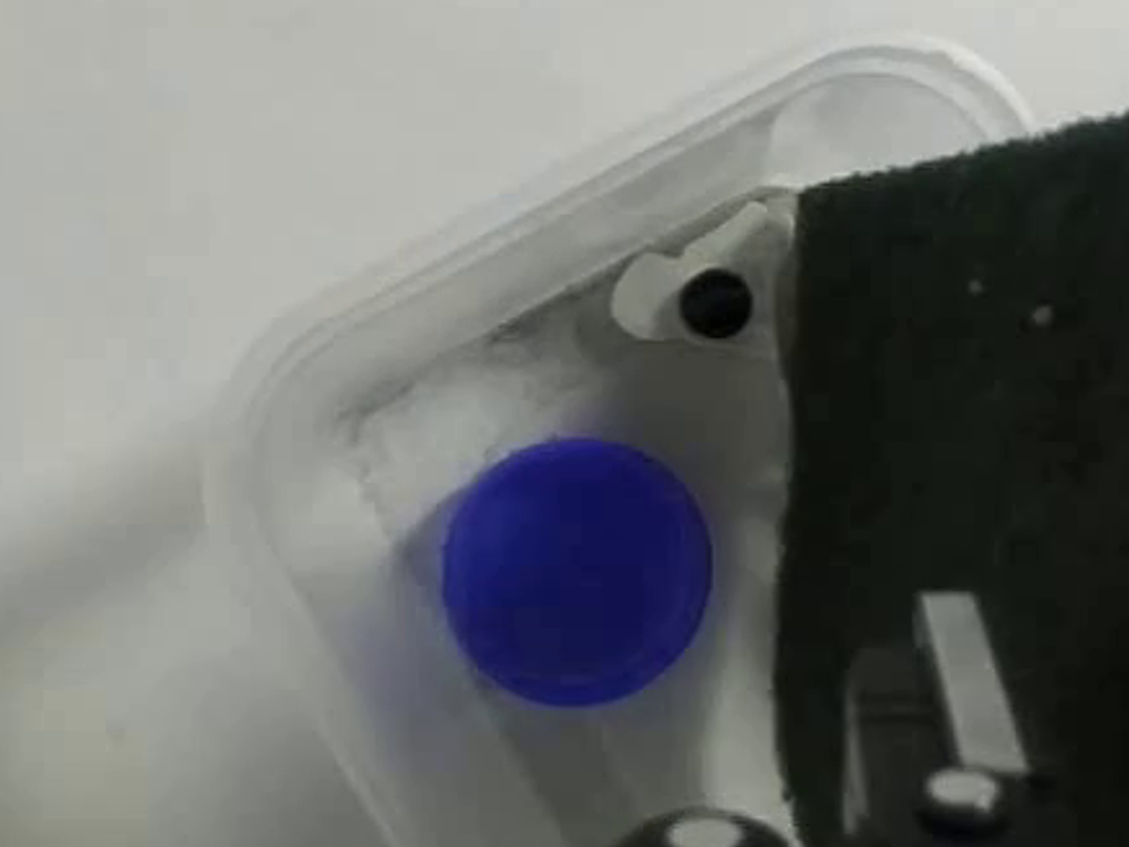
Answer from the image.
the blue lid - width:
3.9 centimetres
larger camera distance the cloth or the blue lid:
the blue lid
